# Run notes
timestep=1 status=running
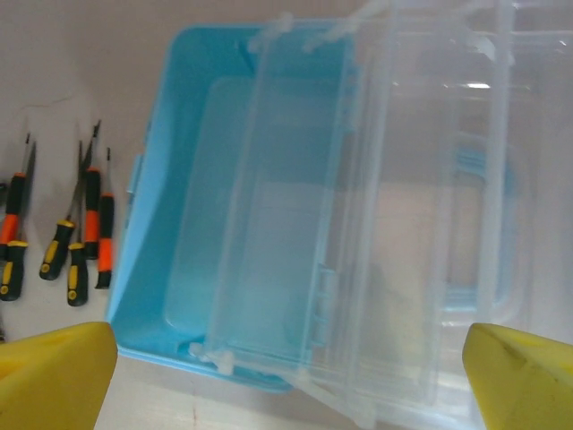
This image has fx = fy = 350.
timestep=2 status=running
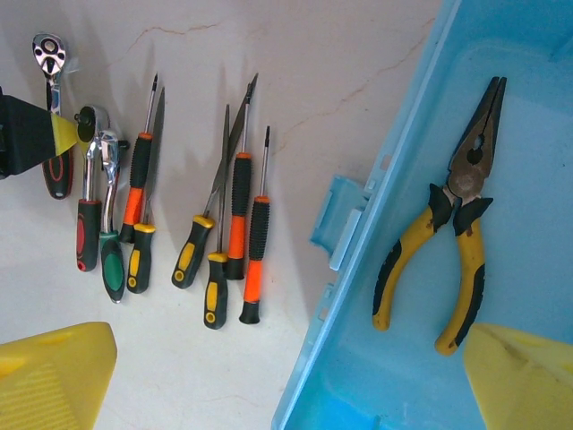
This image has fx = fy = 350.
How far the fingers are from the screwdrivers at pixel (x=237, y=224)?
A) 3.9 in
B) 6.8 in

B

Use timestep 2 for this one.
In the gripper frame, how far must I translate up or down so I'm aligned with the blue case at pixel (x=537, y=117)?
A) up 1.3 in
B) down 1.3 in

A

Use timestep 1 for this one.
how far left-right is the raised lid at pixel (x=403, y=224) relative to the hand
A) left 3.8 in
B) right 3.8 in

B

